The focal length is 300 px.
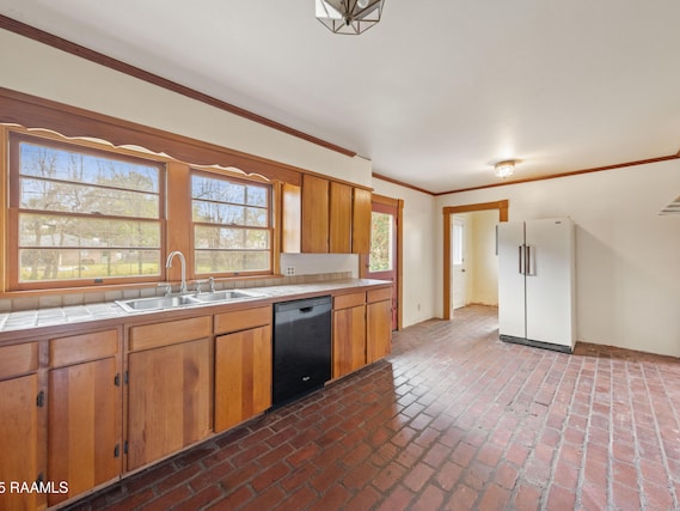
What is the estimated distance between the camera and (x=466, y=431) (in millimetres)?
2211

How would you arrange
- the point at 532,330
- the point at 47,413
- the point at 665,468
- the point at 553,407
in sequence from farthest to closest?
the point at 532,330 → the point at 553,407 → the point at 665,468 → the point at 47,413

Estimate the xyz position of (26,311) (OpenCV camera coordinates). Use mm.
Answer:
(-1876, 338, 1804)

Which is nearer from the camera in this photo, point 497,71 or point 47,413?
point 47,413

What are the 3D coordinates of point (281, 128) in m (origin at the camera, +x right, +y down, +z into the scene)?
(-0.57, -1.23, 2.89)

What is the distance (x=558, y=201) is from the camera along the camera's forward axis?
444 centimetres

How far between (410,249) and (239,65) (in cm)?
392

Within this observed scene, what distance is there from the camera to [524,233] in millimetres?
4135

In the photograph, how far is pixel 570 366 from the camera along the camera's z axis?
3.39 metres

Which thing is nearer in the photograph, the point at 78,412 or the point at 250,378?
the point at 78,412

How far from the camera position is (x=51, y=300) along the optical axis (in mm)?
1931

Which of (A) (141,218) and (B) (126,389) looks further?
(A) (141,218)

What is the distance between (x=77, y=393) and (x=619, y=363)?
201 inches

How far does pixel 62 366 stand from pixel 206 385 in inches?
31.1

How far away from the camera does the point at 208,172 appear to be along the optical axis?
2713 millimetres

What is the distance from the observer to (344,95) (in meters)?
2.38

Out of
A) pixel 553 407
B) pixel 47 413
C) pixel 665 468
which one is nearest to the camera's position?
pixel 47 413

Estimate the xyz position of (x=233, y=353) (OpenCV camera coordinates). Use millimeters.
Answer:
(-778, 721, 2186)

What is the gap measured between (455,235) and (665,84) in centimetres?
492

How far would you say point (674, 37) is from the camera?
167cm

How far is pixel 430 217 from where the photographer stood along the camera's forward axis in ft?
18.9

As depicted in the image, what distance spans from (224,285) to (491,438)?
2.48 m

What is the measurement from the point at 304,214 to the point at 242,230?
0.65 m
